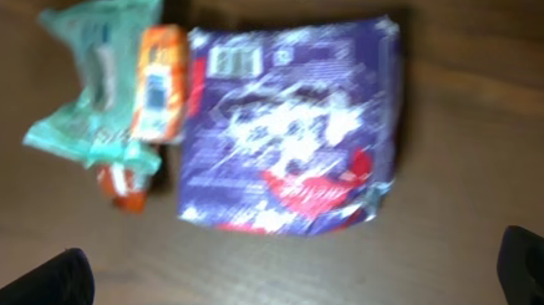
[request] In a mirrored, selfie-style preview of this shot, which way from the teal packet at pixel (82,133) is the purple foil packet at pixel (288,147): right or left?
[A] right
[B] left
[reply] [B]
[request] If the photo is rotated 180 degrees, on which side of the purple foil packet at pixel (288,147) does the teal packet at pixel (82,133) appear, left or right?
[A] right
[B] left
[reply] [A]
